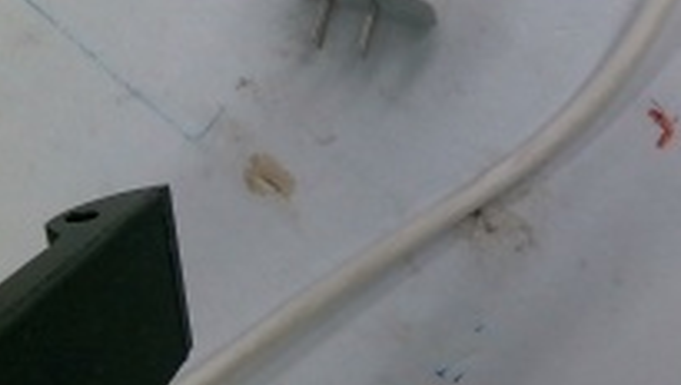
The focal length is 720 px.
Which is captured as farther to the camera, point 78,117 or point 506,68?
point 78,117

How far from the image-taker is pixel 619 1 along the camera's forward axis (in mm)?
197

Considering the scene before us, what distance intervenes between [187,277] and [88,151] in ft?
0.160

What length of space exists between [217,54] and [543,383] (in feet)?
0.440

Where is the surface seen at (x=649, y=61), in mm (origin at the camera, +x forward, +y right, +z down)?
(194, 87, -37)

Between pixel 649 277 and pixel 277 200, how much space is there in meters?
0.108

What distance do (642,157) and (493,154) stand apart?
4.2 centimetres

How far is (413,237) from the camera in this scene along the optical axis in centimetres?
20.2

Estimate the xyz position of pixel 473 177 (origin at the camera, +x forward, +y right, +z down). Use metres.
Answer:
(0.203, 0.038, -0.004)

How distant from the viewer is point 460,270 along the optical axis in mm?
201

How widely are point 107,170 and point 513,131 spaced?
120mm

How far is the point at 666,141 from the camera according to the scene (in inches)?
7.52

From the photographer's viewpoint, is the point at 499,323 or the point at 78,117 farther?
the point at 78,117

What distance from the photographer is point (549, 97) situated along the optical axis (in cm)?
19.9

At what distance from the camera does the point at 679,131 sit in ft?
0.624

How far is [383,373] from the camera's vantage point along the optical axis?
0.668 ft

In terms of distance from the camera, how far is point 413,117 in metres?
0.208

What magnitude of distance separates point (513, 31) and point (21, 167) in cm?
15.2

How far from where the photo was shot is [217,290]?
0.216m

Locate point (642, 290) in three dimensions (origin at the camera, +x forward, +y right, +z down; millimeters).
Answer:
(189, 84, 27)

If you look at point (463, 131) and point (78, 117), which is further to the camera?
point (78, 117)
